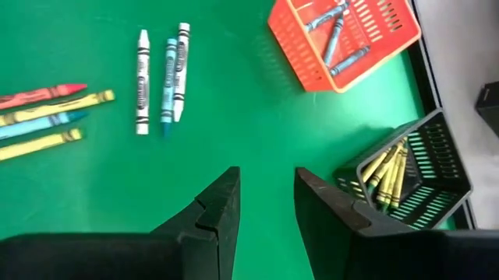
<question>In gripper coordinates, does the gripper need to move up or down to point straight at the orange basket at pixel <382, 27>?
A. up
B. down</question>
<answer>A</answer>
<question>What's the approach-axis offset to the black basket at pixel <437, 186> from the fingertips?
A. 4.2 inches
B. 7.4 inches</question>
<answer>B</answer>
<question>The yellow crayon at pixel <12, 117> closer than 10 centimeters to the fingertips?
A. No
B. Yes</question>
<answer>A</answer>
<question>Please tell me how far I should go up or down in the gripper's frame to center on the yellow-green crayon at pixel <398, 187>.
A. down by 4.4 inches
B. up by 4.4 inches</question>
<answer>A</answer>
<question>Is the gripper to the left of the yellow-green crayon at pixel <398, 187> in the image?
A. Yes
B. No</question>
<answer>A</answer>
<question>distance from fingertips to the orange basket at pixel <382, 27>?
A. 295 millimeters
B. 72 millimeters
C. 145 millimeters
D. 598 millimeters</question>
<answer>A</answer>
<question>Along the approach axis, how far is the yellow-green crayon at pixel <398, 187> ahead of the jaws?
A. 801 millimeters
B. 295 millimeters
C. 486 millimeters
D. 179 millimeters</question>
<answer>D</answer>
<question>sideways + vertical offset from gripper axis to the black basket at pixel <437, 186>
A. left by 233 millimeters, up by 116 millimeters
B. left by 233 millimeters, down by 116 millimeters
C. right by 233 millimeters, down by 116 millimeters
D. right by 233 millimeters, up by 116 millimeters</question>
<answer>C</answer>
